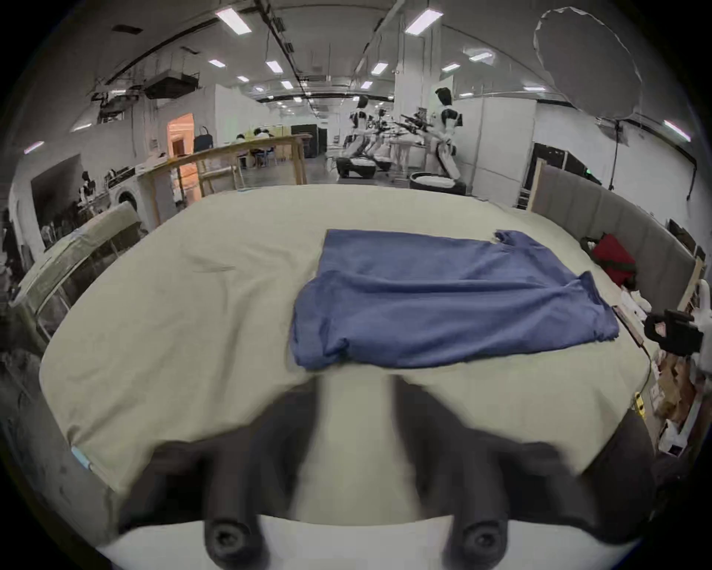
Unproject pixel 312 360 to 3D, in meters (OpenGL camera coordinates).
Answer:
(-0.045, -0.077, -0.206)

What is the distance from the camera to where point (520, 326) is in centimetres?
23.8

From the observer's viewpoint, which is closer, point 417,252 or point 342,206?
point 417,252

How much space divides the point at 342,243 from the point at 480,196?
10.982 feet

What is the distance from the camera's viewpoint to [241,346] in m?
0.216

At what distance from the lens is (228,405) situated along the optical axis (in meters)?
0.160

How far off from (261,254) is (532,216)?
1347 mm

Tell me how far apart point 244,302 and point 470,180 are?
12.239 feet

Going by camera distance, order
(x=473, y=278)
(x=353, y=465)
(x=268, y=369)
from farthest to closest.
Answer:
(x=473, y=278) → (x=268, y=369) → (x=353, y=465)

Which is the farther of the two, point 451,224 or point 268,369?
point 451,224

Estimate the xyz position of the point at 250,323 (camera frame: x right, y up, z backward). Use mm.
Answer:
(-136, -48, -246)

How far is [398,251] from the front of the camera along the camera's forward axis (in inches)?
15.40

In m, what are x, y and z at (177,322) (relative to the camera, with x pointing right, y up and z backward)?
(-0.260, -0.053, -0.232)

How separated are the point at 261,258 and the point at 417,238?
0.323 meters

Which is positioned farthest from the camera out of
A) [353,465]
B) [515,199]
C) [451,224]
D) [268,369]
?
[515,199]

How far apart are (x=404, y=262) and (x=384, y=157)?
15.659ft

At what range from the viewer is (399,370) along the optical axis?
20.8cm

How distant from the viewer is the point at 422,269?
1.143 ft

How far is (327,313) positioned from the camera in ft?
0.855

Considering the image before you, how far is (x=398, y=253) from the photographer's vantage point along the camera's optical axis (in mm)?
389

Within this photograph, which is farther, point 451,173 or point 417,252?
point 451,173

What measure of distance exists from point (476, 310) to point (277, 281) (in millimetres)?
298

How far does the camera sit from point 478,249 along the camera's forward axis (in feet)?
1.386
